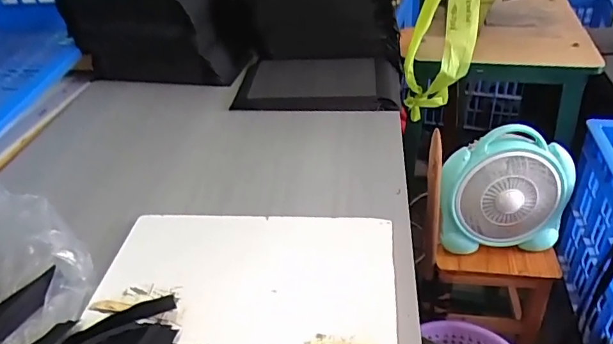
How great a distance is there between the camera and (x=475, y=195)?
2.963 feet

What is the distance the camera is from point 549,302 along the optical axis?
0.973m

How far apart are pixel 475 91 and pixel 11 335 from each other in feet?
4.729

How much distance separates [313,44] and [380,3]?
0.137m

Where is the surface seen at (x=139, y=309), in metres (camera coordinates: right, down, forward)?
(-0.158, 0.130, 0.459)

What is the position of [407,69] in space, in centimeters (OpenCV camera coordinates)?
(18.7, -18.9, 89.0)

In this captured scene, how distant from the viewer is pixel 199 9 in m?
0.822

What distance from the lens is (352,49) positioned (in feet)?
2.830

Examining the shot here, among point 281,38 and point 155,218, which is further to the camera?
point 281,38

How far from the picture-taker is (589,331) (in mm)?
936

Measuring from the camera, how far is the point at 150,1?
777 millimetres

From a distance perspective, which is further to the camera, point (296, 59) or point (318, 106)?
point (296, 59)

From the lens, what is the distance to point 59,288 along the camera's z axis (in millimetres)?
511

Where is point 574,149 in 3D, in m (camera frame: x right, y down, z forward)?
(0.573, -0.049, 1.032)

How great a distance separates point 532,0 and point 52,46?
3.302ft

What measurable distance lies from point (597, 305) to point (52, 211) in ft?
3.003

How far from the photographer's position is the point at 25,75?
0.856 m

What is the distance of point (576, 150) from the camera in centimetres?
104.2

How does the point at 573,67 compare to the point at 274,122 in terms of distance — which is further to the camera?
the point at 573,67

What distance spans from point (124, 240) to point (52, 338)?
14.7cm

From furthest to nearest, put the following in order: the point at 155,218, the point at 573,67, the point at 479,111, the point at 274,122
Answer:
the point at 479,111 > the point at 573,67 > the point at 274,122 > the point at 155,218

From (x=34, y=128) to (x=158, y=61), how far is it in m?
0.239

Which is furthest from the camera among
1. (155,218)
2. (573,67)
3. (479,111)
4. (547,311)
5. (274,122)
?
(479,111)
